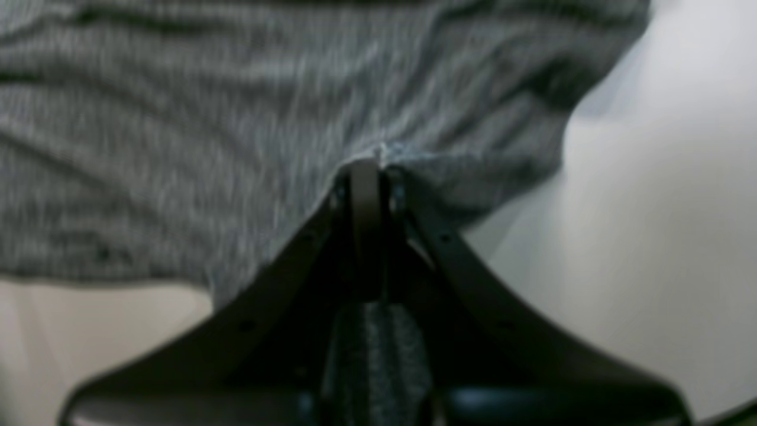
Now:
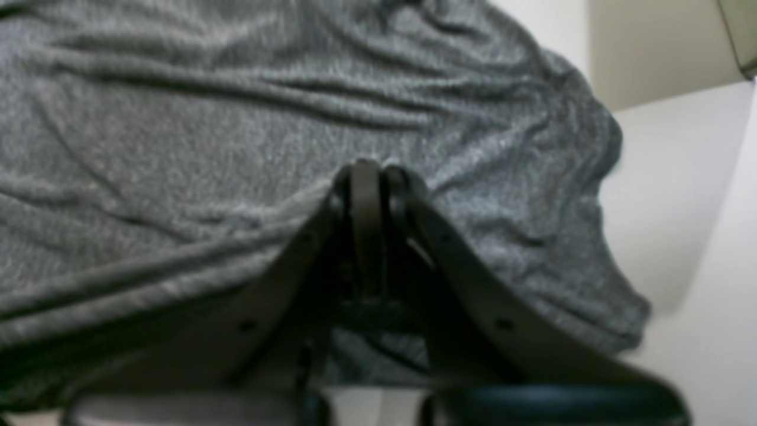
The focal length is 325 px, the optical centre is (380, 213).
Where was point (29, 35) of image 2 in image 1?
out of view
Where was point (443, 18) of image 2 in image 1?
out of view
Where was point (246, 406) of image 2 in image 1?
on the gripper
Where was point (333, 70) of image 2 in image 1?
out of view
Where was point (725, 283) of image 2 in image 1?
out of view
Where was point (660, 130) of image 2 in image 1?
out of view
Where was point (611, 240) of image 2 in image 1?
out of view
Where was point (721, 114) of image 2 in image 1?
out of view
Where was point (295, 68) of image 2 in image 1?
out of view
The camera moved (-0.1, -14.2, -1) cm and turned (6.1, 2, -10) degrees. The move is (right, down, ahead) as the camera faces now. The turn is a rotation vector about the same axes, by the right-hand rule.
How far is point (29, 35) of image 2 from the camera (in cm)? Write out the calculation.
Match in image 1: out of view, so can't triangulate
Depth by eye ≈ 24.6 cm
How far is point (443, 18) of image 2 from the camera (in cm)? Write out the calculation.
Match in image 1: out of view, so can't triangulate
Depth by eye ≈ 26.2 cm
